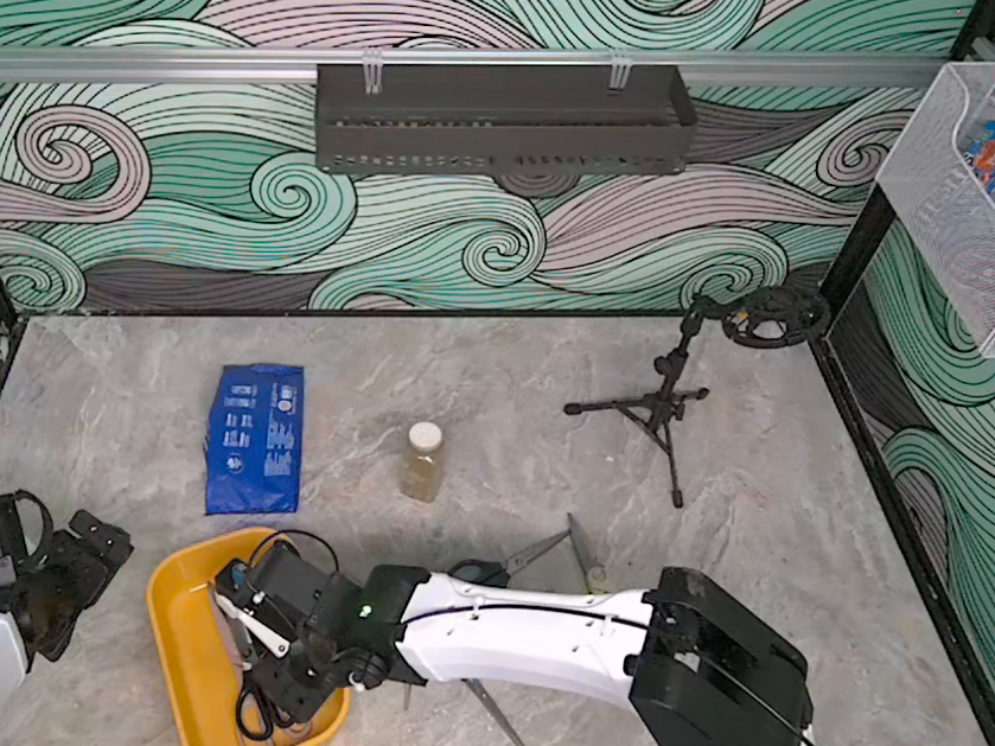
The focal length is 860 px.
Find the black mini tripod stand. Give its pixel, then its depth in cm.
(758, 317), 88.2 cm
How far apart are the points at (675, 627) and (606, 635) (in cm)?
5.3
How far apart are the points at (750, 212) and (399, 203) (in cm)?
47.3
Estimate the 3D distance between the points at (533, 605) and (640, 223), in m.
0.757
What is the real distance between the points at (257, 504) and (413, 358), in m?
0.313
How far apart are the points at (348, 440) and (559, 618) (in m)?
0.579
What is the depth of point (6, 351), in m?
1.234
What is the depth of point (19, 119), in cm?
104.3
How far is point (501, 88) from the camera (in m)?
0.976
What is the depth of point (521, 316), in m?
1.255
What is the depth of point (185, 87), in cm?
102.0
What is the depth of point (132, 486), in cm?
105.3
